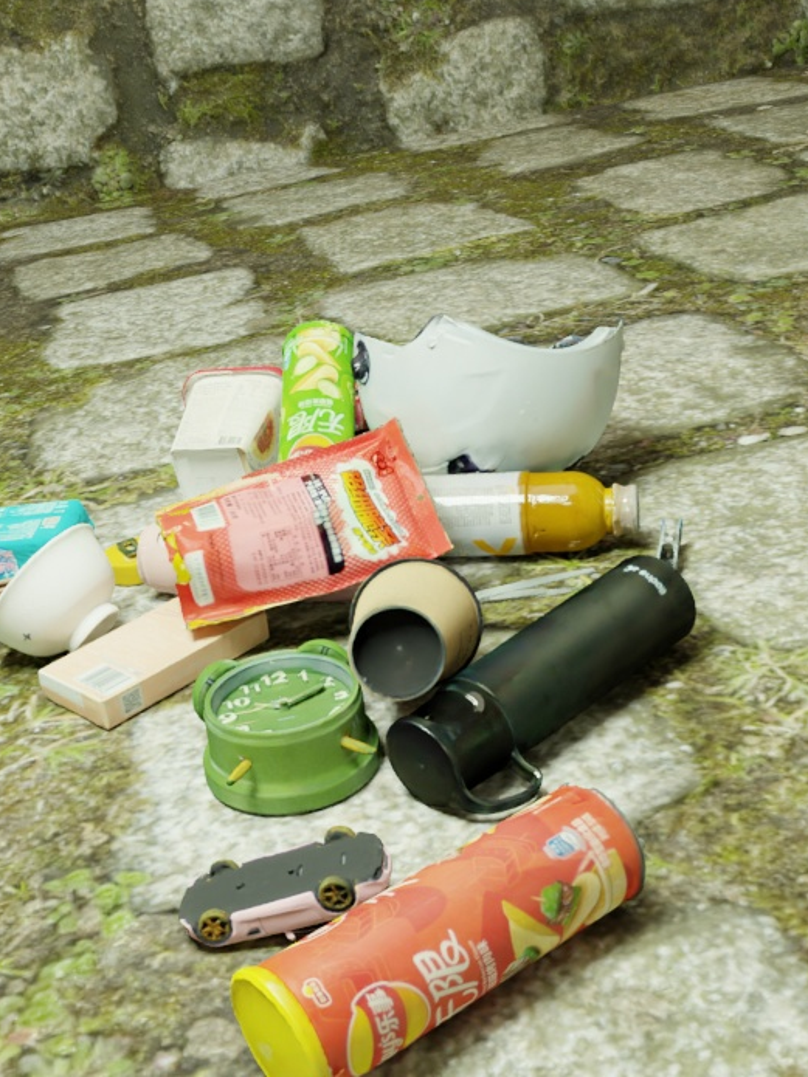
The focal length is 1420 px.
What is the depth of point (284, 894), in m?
0.767
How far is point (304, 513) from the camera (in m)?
1.036
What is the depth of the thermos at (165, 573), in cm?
115.3
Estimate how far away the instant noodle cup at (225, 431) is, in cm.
134.9
